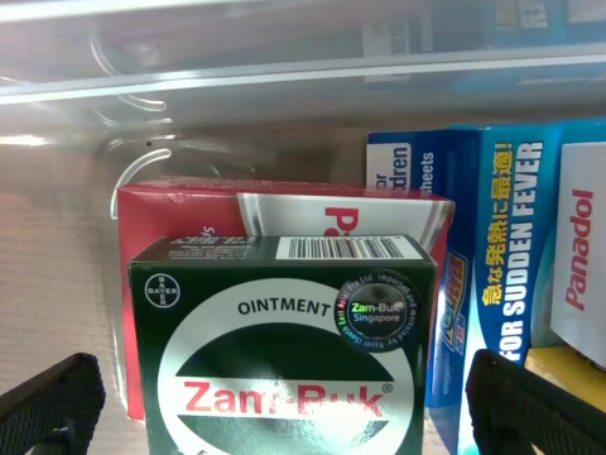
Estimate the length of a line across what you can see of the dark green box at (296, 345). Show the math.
True span ≈ 6.1 cm
Edges: (138, 345), (427, 345)
Span in pixels = 427 - 138 = 289 px
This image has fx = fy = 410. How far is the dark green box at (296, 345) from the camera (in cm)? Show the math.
Distance = focal length × true span / span in pixels = 410 × 6.1 / 289 = 8.7 cm
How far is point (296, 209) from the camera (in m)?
0.104
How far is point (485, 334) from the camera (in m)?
0.111
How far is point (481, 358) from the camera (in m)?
0.090
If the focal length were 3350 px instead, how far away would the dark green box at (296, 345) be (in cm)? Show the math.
Distance = focal length × true span / span in pixels = 3350 × 6.1 / 289 = 70.7 cm
